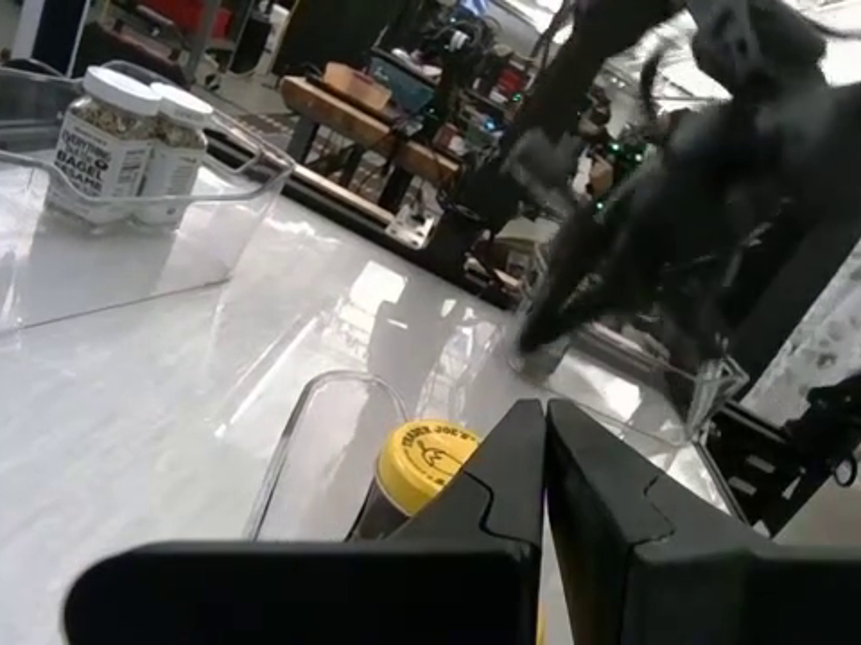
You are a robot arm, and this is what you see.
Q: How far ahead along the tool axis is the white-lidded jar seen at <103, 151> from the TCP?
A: 32.0 cm
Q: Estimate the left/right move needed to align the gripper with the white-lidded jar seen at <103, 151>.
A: left: 28.4 cm
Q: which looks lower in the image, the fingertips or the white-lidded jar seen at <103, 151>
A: the fingertips
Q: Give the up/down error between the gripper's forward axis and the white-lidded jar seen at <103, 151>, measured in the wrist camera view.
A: up: 3.4 cm
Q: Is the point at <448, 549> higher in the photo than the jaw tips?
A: no
